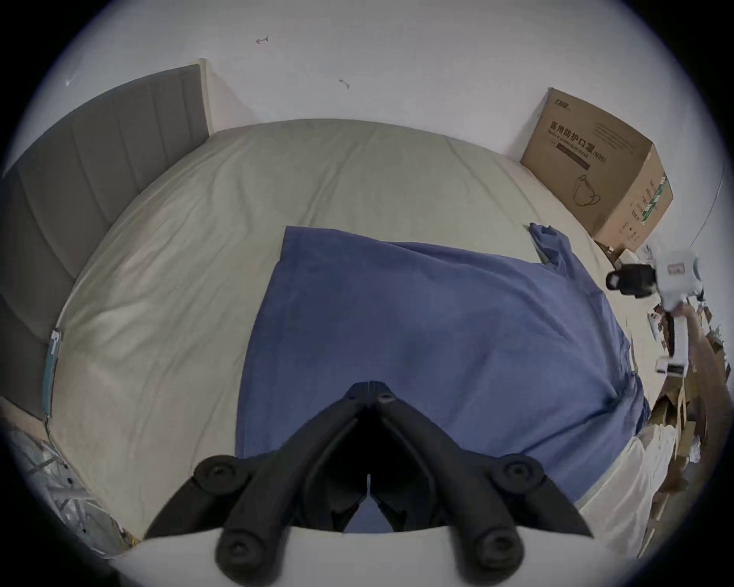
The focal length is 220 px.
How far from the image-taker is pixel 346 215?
297 millimetres

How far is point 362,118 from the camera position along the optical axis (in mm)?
702

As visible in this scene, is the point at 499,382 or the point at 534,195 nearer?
the point at 499,382

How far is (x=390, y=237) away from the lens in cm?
28.0

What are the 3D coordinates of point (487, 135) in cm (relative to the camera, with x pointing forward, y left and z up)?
(73.3, -56.4, 74.5)

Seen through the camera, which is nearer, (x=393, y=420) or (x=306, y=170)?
(x=393, y=420)

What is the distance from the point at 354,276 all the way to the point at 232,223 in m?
0.204

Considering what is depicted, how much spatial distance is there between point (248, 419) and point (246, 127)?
40.28 inches

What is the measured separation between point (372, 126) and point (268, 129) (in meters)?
0.375

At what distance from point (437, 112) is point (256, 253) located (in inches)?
37.15

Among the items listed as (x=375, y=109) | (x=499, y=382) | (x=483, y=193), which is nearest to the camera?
(x=499, y=382)

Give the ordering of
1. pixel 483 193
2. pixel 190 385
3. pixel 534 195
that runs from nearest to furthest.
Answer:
1. pixel 190 385
2. pixel 483 193
3. pixel 534 195

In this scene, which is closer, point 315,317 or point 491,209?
point 315,317

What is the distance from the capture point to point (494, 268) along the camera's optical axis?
0.891 feet

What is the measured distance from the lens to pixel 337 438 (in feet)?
0.218

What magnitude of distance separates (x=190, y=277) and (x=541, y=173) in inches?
50.31

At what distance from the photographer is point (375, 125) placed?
2.210ft

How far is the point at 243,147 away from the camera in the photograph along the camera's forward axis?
0.458 metres

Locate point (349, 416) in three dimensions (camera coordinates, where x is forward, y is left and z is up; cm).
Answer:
(7.7, 0.7, -4.8)

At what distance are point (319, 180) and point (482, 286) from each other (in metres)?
0.320

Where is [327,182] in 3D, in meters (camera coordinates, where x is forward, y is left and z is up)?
(0.348, 0.071, 0.197)

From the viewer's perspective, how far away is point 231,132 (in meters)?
0.591

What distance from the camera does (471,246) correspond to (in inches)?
11.62
